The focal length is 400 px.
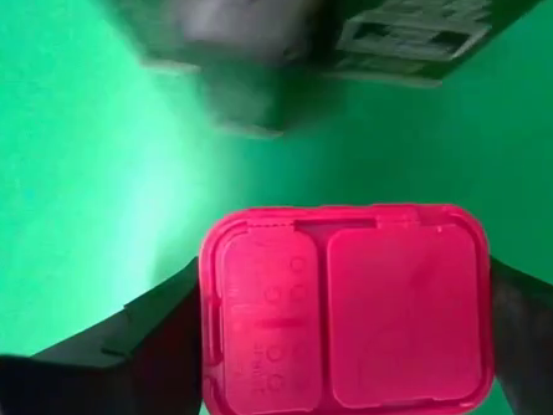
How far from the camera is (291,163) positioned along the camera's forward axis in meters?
0.161

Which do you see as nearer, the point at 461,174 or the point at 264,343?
the point at 264,343

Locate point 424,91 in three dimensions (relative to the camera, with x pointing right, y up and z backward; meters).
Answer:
(0.061, 0.048, -0.162)

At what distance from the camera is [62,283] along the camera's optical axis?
159mm

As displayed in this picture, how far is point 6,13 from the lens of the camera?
157 millimetres

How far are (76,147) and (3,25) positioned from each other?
0.052 meters

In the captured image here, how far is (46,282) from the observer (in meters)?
0.159

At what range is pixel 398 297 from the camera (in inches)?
3.17

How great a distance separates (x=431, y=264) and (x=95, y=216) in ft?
0.419

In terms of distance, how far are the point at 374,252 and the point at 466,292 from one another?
0.021 metres

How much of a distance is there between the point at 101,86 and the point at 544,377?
0.166 meters

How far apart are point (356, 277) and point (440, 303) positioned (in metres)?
0.019

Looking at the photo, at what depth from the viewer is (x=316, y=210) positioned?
0.279 ft

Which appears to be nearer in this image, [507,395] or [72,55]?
[507,395]

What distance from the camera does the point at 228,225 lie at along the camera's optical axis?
0.084 m

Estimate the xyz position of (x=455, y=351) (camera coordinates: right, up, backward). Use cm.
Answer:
(3.7, -3.0, -8.0)

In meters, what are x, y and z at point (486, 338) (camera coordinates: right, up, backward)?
(0.045, -0.028, -0.083)

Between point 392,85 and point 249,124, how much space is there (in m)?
0.061

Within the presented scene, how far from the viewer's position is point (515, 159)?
0.163 meters

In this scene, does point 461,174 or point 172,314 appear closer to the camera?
point 172,314

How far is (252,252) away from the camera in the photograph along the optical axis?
81 millimetres
